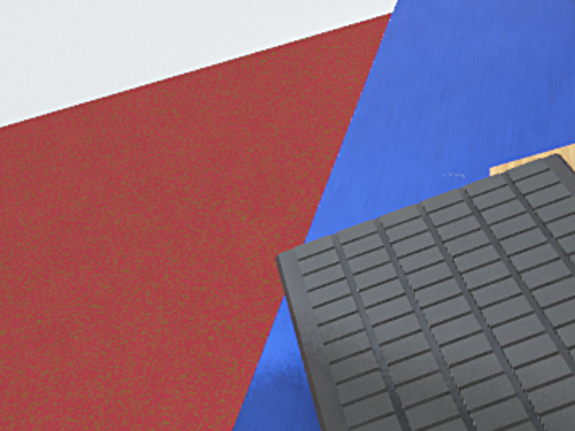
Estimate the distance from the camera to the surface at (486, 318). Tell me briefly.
About 632 mm.
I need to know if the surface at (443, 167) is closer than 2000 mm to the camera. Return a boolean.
True
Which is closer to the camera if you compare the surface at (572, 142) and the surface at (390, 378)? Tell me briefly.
It looks like the surface at (390, 378) is nearer.
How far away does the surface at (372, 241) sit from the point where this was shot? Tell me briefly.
Maybe 743 mm.
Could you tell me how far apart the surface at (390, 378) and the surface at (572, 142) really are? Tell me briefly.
I get 242 mm.
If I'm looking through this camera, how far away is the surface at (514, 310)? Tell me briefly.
Roughly 630 mm from the viewpoint.
